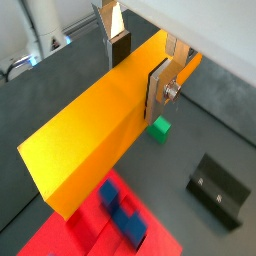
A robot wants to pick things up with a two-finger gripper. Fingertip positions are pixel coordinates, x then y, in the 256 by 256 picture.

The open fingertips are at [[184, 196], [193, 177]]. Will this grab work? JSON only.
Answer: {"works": false, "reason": "off_balance"}

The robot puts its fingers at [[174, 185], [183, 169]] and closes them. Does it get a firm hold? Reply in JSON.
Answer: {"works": false, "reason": "misses"}

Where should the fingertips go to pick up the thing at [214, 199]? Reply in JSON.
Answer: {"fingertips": [[211, 191], [220, 232]]}

